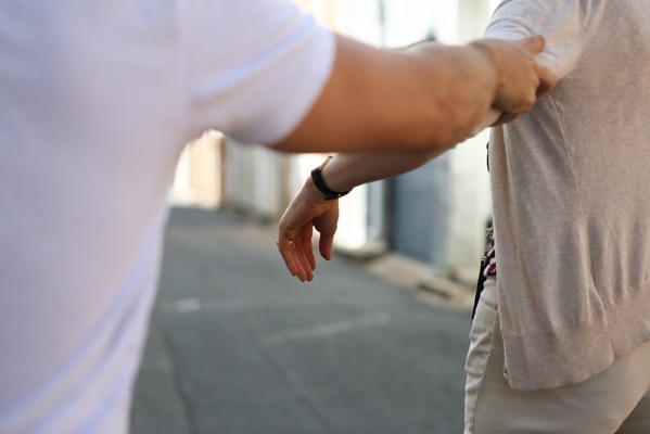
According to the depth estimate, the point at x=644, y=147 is 2.14 m from the camera.
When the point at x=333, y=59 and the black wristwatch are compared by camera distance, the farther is the black wristwatch.
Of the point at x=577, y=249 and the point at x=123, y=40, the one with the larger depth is the point at x=577, y=249.
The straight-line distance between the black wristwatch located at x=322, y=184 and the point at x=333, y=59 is 0.66 m.
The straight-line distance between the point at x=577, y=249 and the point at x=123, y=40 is 0.90 m.
